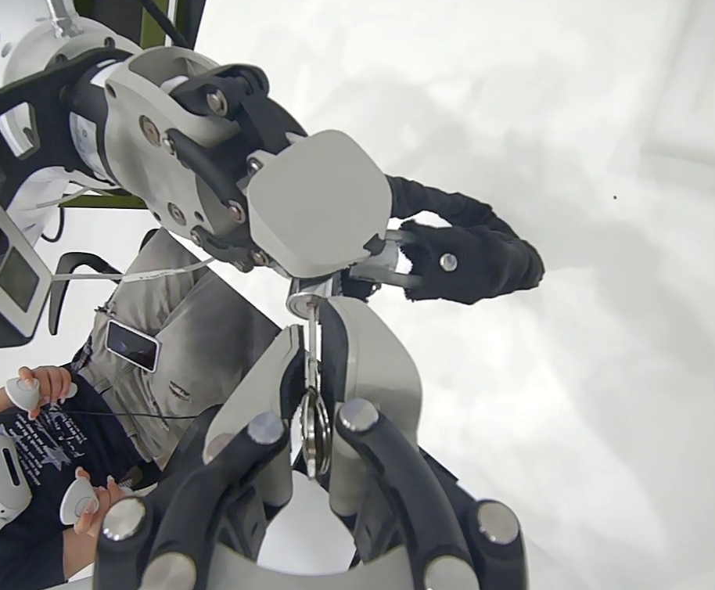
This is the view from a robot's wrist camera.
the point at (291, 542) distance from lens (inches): 15.6
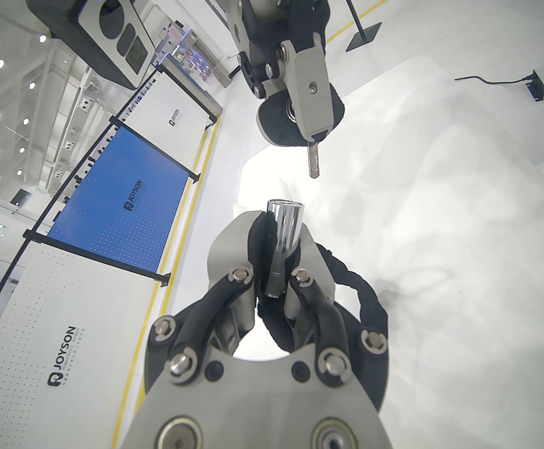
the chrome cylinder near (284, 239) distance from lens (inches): 4.0
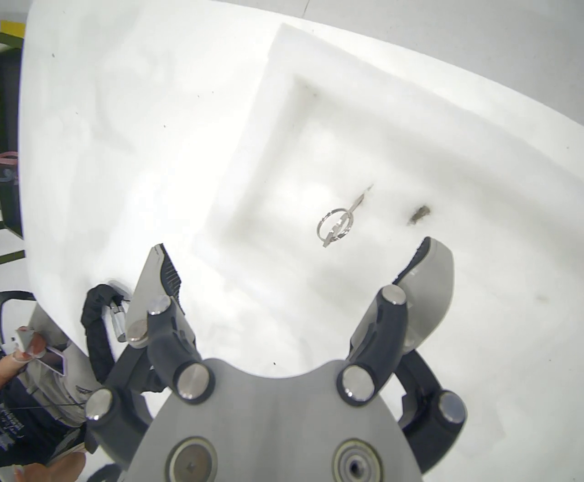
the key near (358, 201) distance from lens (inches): 6.3
